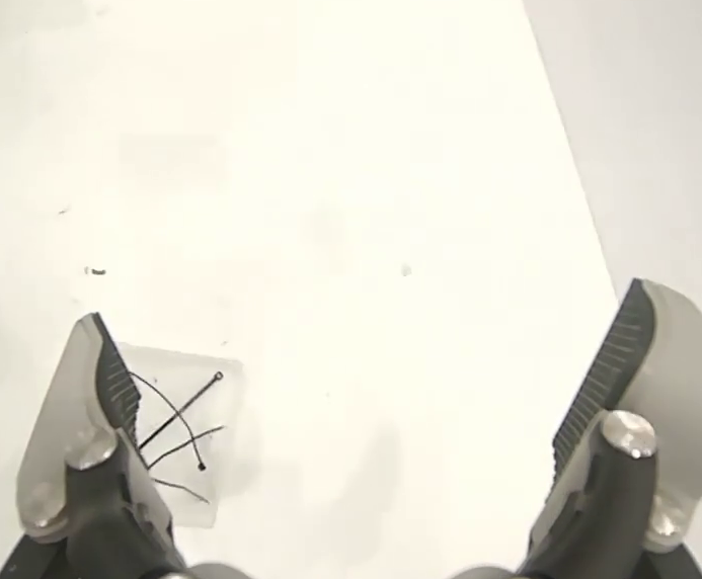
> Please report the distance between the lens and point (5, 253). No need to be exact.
29 cm
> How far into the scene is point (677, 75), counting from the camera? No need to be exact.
145 cm
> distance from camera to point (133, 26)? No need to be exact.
33 cm
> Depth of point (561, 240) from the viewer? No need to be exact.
39 cm
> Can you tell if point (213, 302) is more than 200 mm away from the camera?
yes
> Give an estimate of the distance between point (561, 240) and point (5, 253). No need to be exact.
40 cm
